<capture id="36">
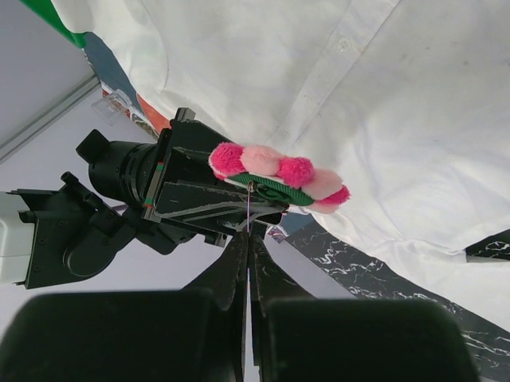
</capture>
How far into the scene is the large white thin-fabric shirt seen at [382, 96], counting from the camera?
0.259 m
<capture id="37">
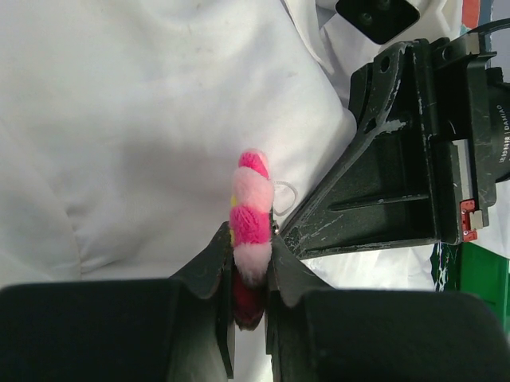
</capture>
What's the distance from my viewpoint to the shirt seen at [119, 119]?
0.130 m
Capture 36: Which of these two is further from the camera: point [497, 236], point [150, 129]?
point [150, 129]
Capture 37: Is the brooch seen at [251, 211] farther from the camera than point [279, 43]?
no
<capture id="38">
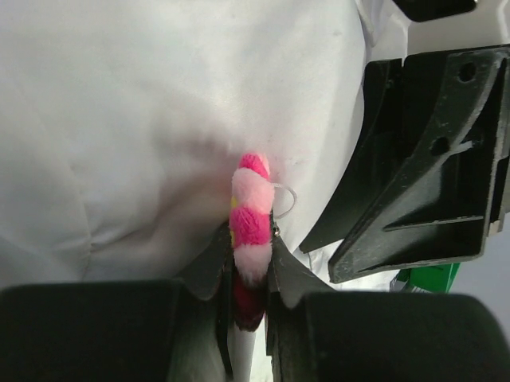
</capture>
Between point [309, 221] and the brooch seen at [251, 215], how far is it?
0.087 m
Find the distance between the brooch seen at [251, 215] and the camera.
0.093 m
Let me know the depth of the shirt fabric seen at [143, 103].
0.104 m
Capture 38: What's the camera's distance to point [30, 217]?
0.084 m
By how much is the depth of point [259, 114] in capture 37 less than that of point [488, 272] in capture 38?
0.518 m
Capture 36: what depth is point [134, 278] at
0.713 m
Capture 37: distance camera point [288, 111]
0.163 m
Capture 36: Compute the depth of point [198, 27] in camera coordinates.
0.348 m
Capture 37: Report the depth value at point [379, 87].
0.161 m
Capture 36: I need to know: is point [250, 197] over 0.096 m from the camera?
yes
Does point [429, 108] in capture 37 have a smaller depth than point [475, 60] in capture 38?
no
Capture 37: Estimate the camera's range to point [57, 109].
0.116 m
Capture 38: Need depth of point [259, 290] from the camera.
0.090 m
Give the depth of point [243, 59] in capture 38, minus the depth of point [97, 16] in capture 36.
-0.313 m
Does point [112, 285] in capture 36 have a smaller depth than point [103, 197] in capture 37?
no
